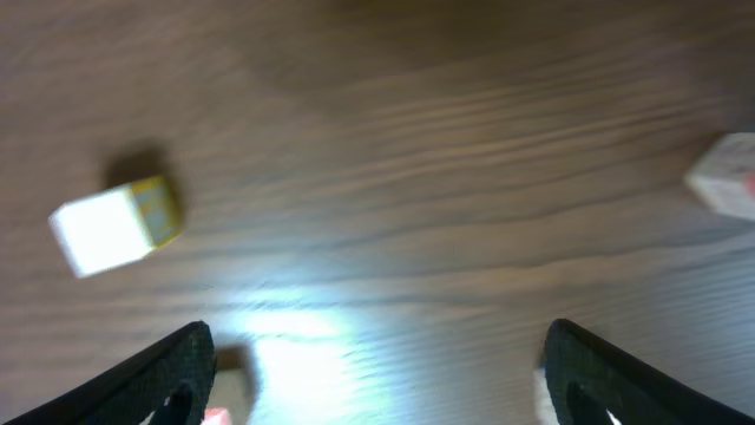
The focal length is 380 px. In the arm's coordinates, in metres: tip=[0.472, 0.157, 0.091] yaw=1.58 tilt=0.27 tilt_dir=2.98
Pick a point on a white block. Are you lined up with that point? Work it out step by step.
White block: pixel (722, 175)
Going straight down, the gripper lands at: (365, 247)
Error right in the picture ~ 0.165 m
Error up in the picture ~ 0.038 m
Picture right, in the arm's axes = (cos(yaw), sin(yaw)) = (cos(1.58), sin(1.58)) = (-0.009, 1.000)
Picture up, in the arm's axes = (-sin(yaw), cos(yaw)) = (-1.000, -0.009)
Move = error right * picture right + error up * picture up = 0.165 * (-0.009, 1.000) + 0.038 * (-1.000, -0.009) = (-0.039, 0.165) m
Target = tip + move = (0.472, 0.157) + (-0.039, 0.165) = (0.433, 0.322) m
Distance to move = sqrt((-0.039)**2 + 0.165**2) = 0.170 m
Lined up (within 0.02 m)? 0.170 >= 0.02, so no
